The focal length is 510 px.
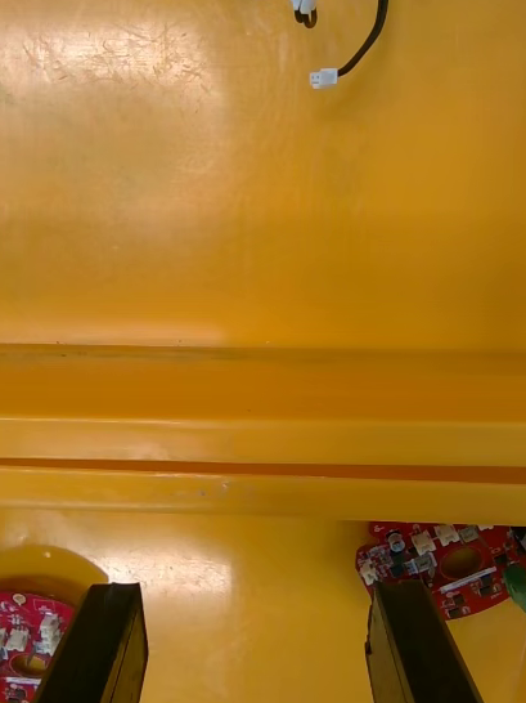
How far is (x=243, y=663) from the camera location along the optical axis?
0.855 feet

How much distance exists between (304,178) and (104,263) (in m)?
0.09

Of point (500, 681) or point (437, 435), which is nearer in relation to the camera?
point (437, 435)

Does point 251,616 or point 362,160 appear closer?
point 362,160

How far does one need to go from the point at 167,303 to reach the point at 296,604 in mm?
162

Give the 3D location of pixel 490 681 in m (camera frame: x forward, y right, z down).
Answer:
(0.266, 0.122, 0.177)

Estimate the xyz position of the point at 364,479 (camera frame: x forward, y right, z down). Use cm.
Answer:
(16.0, 3.2, 4.1)

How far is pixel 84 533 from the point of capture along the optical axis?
240mm

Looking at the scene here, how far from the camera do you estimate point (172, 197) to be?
199 millimetres

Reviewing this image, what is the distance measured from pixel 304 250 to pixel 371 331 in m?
0.04

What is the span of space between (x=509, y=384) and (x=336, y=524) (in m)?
0.10

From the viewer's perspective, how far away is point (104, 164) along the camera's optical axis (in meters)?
0.20

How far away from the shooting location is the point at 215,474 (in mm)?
161

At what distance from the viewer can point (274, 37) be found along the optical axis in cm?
18.4

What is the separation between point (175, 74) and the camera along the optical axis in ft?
0.61

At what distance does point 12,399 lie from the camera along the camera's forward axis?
16.7 cm

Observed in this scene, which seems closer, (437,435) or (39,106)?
(437,435)
